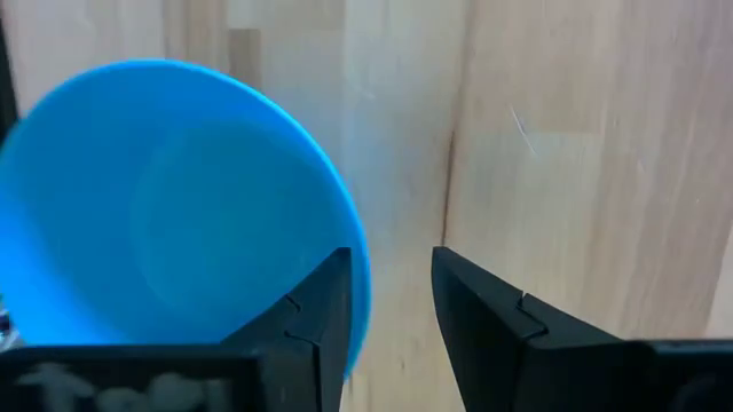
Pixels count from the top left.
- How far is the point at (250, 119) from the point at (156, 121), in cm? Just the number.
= 3.2
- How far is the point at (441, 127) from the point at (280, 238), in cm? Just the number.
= 7.3
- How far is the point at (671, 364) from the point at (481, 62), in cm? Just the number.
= 10.8
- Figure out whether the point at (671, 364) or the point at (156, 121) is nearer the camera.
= point at (671, 364)
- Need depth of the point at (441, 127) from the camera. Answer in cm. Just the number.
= 12.9
